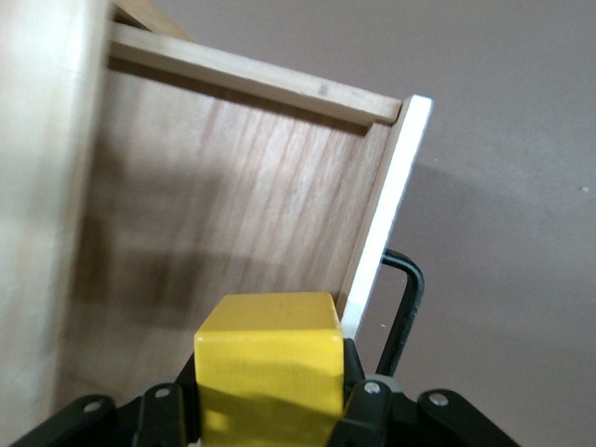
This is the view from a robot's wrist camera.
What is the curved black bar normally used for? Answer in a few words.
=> Pulling a drawer open
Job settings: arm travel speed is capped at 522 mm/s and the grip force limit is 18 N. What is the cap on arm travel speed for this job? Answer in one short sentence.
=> The arm travel speed is capped at 522 mm/s.
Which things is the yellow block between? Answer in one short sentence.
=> The yellow block is between the black fingers of the gripper.
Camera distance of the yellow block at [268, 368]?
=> ~121 millimetres
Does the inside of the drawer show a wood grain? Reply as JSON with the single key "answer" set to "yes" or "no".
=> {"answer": "yes"}
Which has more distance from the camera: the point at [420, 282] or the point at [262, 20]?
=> the point at [262, 20]
